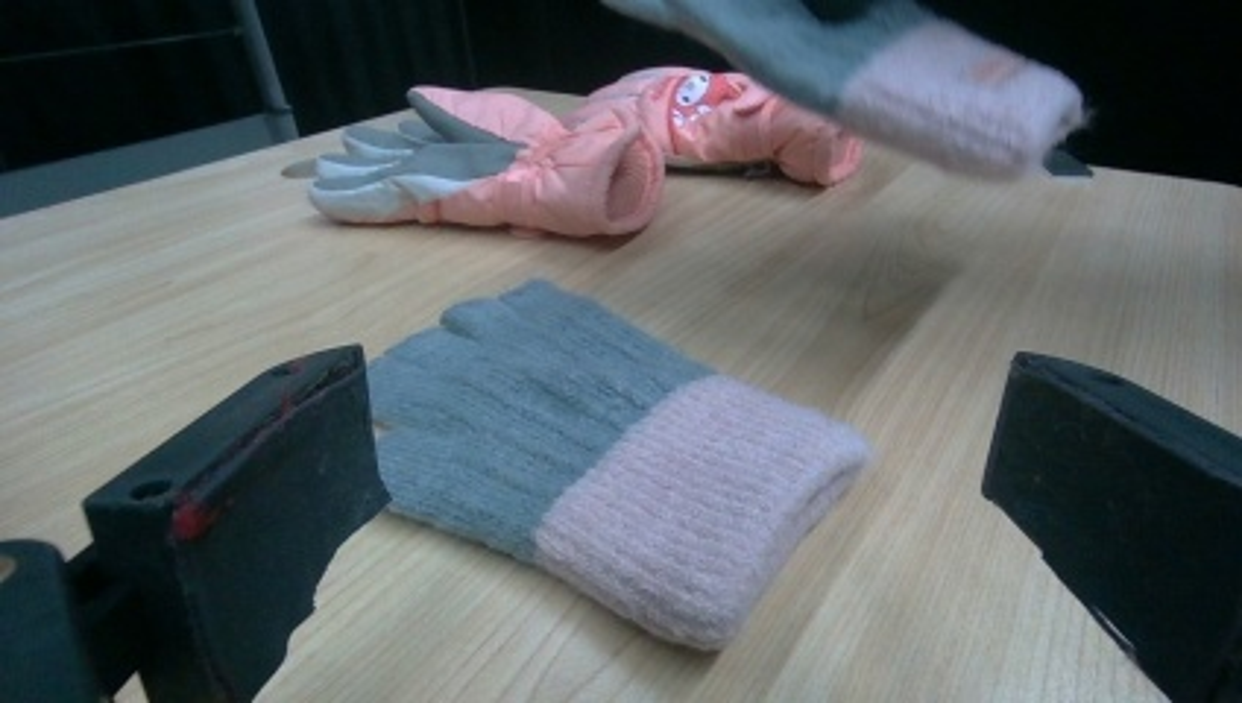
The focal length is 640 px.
Locate a pink cuff with one point.

[704, 502]

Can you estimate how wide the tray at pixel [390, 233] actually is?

I can't see the tray here.

